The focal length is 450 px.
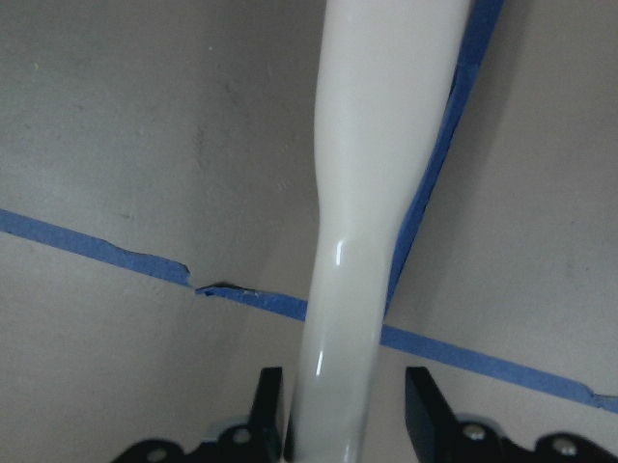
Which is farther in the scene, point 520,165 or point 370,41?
point 520,165

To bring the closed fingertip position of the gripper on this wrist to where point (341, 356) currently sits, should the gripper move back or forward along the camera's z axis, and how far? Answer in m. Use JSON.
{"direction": "back", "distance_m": 0.027}

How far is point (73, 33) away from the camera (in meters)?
0.174

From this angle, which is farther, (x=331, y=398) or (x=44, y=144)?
(x=44, y=144)

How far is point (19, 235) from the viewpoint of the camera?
196 mm

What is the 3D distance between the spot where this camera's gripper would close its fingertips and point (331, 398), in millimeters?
27

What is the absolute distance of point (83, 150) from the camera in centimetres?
18.6

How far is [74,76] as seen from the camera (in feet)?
0.586

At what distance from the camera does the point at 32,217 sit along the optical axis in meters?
0.194

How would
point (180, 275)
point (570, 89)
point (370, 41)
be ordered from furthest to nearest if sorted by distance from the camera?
point (180, 275), point (570, 89), point (370, 41)

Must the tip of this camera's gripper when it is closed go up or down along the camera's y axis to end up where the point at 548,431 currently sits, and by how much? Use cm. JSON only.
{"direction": "down", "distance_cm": 3.7}

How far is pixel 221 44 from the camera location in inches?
6.83

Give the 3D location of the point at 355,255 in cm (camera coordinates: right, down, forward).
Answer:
(1.3, 0.7, 13.4)

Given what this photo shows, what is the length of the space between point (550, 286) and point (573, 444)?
0.103 m

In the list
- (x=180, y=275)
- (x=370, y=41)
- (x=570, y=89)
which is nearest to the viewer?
(x=370, y=41)

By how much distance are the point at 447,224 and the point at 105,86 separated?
15.0 centimetres

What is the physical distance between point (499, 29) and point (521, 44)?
0.010m

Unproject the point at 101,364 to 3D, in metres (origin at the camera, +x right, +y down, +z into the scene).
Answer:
(-0.098, 0.062, 0.211)

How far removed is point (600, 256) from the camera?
7.40 inches

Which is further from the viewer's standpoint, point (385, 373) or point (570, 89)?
point (385, 373)

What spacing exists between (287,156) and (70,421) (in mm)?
169

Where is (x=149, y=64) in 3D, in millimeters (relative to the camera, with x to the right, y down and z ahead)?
(-64, -66, 176)

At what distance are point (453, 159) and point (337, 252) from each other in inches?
2.99

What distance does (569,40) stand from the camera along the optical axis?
168 mm

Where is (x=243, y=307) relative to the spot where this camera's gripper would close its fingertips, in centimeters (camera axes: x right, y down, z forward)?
(-4.2, -2.4, 4.0)

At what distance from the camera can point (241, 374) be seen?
209 mm

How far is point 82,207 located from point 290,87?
0.102 meters
